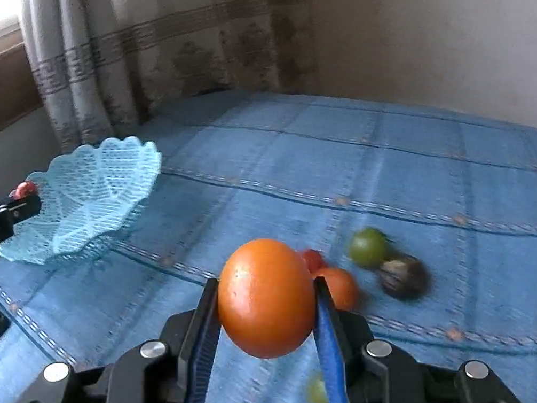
Would the firm orange at pixel (x=267, y=297) make it through a 2 in-wide passage? Return a boolean. True
Depth estimate for the firm orange at pixel (x=267, y=297), please. About 3.9 in
